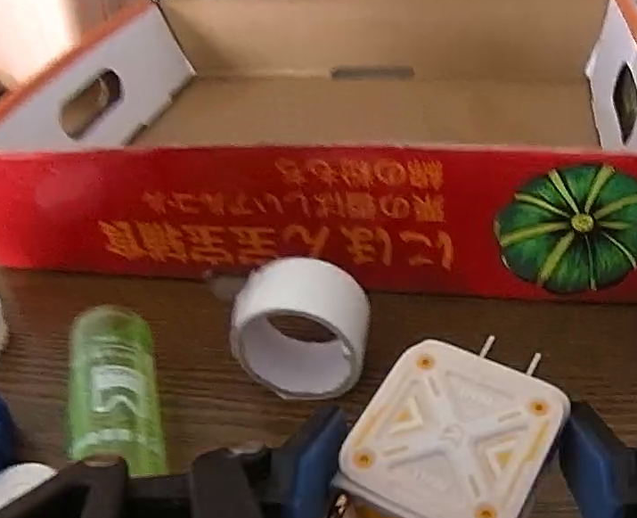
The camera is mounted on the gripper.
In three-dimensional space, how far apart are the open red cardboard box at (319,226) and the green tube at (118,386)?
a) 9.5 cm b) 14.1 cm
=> a
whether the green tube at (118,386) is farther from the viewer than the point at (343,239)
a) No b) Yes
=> a
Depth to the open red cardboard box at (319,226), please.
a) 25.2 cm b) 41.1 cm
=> a
